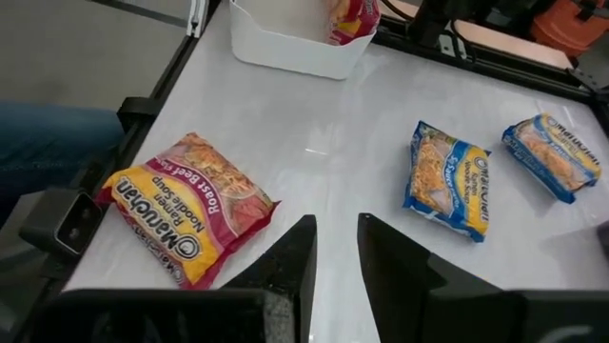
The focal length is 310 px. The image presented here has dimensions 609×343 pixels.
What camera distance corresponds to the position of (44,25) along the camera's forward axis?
146.1 centimetres

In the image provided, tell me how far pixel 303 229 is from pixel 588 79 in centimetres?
78.7

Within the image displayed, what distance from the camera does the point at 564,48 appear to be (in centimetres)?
234.0

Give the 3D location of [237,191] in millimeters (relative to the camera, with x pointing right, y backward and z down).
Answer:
(-65, -289, 17)

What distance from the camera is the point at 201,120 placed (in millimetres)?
365

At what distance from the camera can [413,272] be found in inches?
2.51

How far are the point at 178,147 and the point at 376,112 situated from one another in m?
0.27

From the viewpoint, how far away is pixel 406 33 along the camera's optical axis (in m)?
0.55

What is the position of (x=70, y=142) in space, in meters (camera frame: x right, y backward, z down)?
(-0.416, -0.537, -0.054)

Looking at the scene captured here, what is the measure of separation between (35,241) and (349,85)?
15.76 inches

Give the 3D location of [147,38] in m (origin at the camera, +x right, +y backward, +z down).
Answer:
(-0.821, -1.568, -0.691)

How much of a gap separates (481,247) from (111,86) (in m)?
1.55

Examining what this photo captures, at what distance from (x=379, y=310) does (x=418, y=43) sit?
21.91 inches

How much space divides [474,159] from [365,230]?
0.36 meters

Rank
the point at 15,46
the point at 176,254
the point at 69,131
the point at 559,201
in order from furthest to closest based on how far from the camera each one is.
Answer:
the point at 15,46 → the point at 69,131 → the point at 559,201 → the point at 176,254

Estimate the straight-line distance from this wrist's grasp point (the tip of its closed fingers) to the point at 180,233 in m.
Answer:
0.19

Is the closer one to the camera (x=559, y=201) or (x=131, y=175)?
(x=131, y=175)

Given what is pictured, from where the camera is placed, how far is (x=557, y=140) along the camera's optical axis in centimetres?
45.5

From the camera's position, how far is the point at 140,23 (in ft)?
5.33

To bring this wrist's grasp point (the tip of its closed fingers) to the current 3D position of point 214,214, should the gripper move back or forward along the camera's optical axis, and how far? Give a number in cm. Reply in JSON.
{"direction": "forward", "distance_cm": 16.1}

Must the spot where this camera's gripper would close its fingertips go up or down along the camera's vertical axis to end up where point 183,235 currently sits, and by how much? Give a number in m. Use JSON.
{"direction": "down", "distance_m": 0.033}

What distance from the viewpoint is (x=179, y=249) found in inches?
9.76

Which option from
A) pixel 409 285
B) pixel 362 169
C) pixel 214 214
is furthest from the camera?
pixel 362 169

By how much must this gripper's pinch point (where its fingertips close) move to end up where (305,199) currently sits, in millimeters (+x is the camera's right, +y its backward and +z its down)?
(-11, -232, 11)

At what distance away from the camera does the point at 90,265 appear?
0.26 meters

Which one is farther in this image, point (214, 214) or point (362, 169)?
point (362, 169)

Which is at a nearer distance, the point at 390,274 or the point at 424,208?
the point at 390,274
